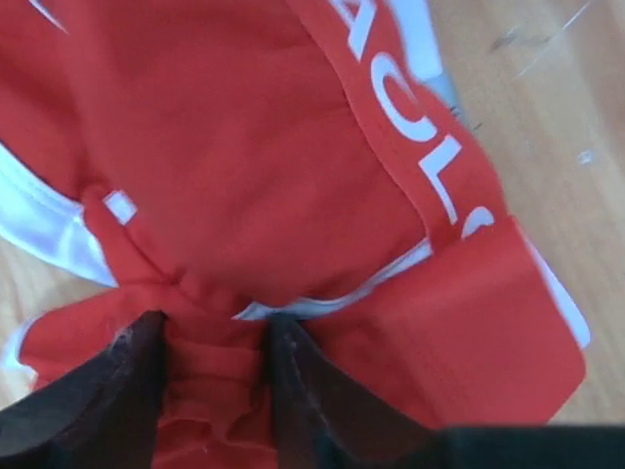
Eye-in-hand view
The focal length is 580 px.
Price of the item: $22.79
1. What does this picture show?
A dark gripper is at a bunched-up piece of red cloth with white trim and white lettering, lying on a wooden surface.
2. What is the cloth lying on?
The cloth is lying on a light brown wooden surface.
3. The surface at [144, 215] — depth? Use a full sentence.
Seen from the camera, the surface at [144, 215] lies at a depth of 135 mm.
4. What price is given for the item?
$22.79
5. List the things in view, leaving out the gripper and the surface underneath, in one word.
Fabric
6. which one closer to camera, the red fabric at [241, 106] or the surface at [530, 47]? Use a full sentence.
Of the red fabric at [241, 106] and the surface at [530, 47], nearest the camera position is the red fabric at [241, 106].
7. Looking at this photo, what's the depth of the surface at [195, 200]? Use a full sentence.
The range from the camera to the surface at [195, 200] is 131 mm.
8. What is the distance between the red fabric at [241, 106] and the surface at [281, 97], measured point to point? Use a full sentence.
Between the red fabric at [241, 106] and the surface at [281, 97], the distance is 9 mm.
